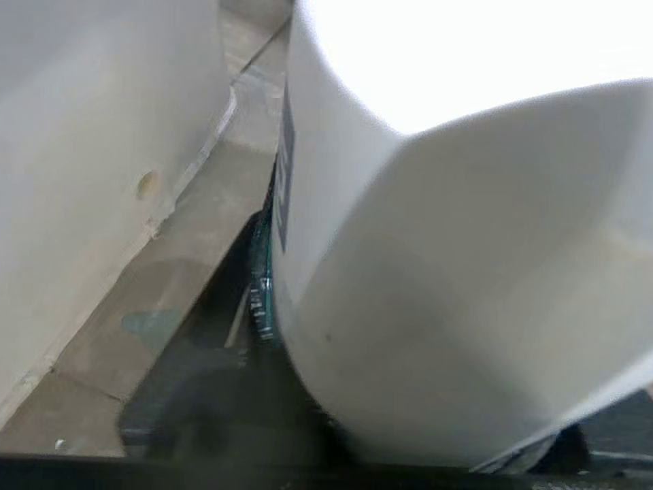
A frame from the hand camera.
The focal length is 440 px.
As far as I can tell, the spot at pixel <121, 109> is 19.2 centimetres from the camera.
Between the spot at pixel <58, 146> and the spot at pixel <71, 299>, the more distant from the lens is the spot at pixel <71, 299>.
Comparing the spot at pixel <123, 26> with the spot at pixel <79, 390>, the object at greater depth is the spot at pixel <79, 390>.
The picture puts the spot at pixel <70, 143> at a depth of 17.1 centimetres.
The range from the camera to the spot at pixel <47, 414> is 20.0 centimetres.
